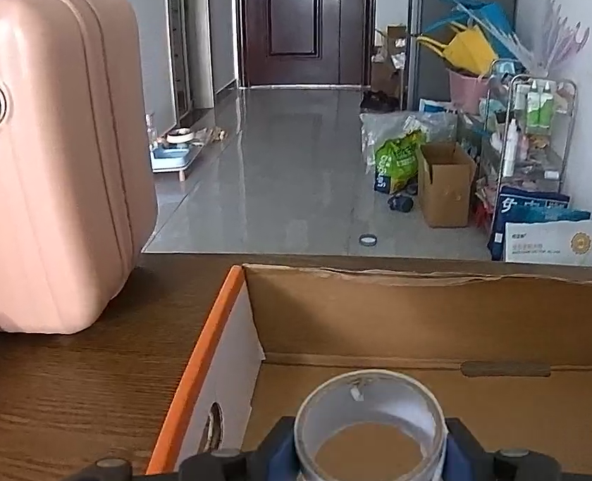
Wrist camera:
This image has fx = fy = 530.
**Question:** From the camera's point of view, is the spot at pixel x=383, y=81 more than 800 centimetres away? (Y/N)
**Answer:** N

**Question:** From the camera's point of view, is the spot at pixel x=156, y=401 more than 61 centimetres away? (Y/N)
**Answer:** N

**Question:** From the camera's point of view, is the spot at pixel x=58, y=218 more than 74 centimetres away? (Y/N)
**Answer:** N

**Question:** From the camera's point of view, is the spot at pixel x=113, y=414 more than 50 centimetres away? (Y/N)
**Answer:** N

